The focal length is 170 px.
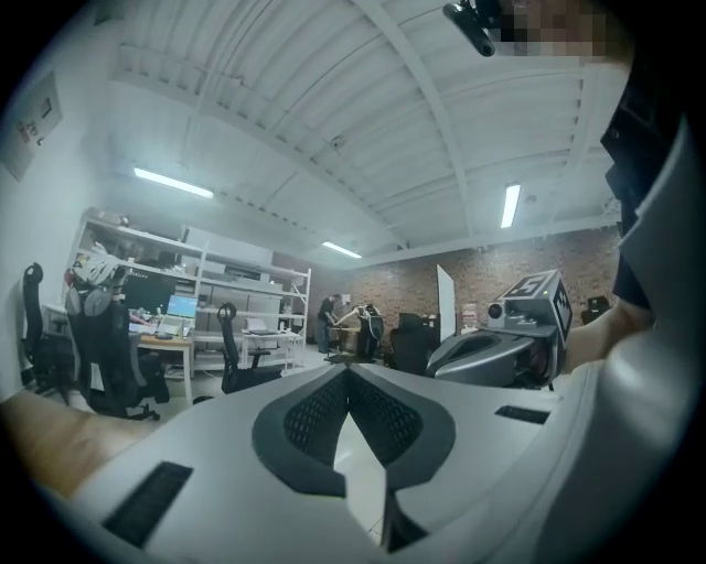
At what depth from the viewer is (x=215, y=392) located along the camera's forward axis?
58.85 inches

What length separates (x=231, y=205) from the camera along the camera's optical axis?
7.997 ft

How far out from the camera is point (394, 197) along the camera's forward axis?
8.097 feet

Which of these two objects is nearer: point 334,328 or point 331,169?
point 331,169

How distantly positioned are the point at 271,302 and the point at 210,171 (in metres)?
3.346

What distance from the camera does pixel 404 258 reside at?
164.25 inches

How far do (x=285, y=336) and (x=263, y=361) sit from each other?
0.931 m

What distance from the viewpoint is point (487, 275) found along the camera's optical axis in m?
2.791

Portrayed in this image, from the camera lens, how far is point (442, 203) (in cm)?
244.7

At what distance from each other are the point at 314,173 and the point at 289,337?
7.825 feet

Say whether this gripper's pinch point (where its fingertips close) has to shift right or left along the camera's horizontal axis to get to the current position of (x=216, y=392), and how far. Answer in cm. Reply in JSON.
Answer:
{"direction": "left", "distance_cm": 163.6}

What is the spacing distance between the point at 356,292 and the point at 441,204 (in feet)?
10.788

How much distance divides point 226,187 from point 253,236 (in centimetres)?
125.7

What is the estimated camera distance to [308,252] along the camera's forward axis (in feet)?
14.322

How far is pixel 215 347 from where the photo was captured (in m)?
3.015

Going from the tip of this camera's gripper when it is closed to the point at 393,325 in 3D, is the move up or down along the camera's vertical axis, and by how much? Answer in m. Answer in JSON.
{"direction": "down", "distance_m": 1.179}

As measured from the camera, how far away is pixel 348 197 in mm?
2339

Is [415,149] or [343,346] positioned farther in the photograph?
[343,346]

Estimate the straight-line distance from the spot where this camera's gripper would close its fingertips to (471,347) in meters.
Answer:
0.143

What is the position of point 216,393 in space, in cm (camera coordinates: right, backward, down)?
(-160.8, -148.1, 145.5)

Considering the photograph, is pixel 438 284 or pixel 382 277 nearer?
pixel 438 284

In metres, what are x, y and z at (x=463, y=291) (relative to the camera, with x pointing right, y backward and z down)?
(2.426, -3.046, 0.312)

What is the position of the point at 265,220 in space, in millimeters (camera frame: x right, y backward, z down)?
(-1589, -2964, -1084)

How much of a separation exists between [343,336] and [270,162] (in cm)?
421.6

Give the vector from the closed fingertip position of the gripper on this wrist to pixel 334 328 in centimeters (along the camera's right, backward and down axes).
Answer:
(-35.0, -434.2, 139.3)

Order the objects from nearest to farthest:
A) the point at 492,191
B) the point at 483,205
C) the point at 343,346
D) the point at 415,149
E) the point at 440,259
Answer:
the point at 415,149
the point at 492,191
the point at 483,205
the point at 440,259
the point at 343,346

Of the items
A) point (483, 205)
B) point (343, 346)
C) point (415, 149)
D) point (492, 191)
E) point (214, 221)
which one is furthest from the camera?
point (343, 346)
